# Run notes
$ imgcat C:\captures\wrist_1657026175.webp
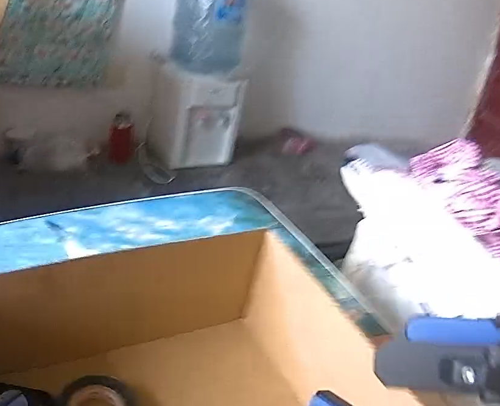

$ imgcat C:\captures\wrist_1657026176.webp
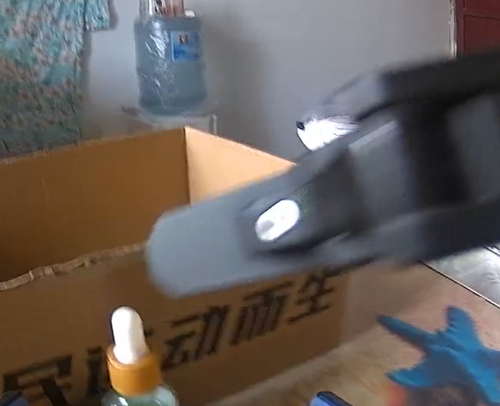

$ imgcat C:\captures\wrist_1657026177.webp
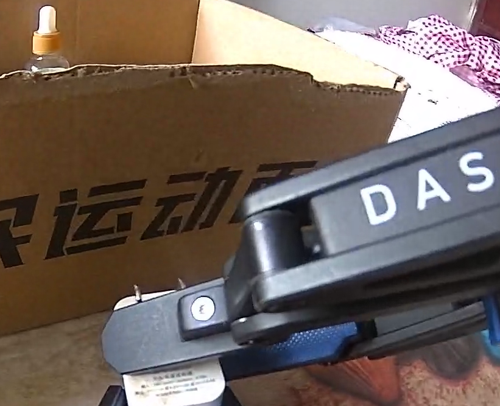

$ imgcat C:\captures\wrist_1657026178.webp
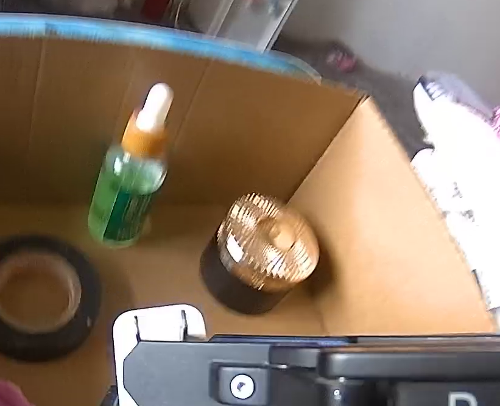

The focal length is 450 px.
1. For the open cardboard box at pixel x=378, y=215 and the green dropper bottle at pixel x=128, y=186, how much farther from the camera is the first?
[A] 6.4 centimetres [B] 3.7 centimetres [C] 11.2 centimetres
B
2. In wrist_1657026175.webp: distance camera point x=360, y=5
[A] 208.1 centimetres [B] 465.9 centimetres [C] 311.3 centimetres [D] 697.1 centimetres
A
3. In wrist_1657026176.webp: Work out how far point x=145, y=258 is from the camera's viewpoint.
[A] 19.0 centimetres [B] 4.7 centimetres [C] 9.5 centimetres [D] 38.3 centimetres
A
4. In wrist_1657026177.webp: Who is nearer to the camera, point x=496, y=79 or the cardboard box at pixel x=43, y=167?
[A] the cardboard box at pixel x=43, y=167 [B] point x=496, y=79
A
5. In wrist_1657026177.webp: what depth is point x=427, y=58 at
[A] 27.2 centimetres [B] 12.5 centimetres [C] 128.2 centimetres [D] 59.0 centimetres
D
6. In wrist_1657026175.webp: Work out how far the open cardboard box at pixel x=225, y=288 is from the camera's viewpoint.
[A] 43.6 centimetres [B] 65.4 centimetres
A
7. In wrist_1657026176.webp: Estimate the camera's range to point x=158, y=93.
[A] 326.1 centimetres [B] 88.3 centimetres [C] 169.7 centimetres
C
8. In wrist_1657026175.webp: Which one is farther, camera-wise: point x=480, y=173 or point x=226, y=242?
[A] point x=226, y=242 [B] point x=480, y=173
B
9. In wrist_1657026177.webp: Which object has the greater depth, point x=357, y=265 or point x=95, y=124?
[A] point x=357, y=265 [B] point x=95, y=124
B
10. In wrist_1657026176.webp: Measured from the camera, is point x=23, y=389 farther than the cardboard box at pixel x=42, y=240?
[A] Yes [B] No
B
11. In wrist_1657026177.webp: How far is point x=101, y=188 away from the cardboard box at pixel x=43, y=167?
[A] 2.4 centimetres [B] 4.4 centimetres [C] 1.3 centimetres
A
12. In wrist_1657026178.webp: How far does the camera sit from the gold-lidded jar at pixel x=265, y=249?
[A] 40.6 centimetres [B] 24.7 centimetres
B
